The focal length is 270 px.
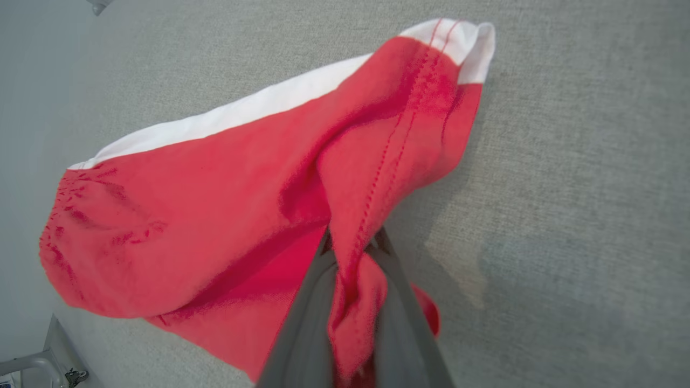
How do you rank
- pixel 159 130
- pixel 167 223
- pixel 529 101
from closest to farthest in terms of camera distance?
pixel 529 101, pixel 167 223, pixel 159 130

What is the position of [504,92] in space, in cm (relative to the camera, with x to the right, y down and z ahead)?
(7.5, -4.8, 12.5)

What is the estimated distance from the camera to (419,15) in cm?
15.3

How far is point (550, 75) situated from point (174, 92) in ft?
0.882

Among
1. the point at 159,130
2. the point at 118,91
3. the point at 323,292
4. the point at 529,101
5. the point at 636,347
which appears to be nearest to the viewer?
the point at 323,292

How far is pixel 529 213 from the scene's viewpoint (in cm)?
11.1

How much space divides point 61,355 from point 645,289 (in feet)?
1.417

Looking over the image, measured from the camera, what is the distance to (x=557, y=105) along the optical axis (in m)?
0.116

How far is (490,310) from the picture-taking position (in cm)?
11.0

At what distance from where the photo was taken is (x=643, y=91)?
10.5 centimetres

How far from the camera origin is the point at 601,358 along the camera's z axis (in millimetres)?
94

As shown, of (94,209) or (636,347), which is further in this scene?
(94,209)

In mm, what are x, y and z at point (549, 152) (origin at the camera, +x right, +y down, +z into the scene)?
(87, -18, 113)

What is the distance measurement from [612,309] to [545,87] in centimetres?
9.5

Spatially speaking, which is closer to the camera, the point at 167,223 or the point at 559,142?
the point at 559,142

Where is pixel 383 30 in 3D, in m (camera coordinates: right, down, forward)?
(0.022, -0.099, 0.159)

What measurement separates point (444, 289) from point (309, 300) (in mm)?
77

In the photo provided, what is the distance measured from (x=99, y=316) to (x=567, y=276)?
33.0 cm

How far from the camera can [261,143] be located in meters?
0.159

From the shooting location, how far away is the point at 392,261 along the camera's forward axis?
0.250ft

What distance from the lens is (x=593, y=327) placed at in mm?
97

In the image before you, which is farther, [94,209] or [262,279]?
[94,209]

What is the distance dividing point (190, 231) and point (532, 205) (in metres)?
0.182
